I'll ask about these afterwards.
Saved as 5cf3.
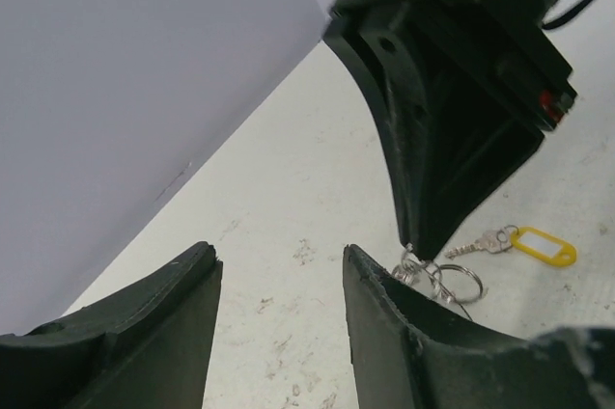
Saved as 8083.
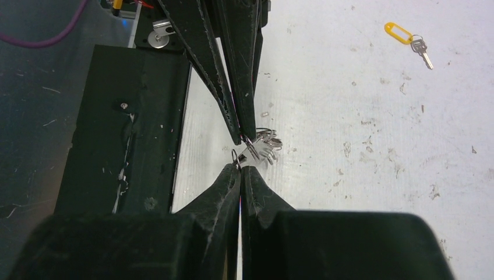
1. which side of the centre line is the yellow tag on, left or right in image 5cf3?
Right
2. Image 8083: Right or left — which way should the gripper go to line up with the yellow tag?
Right
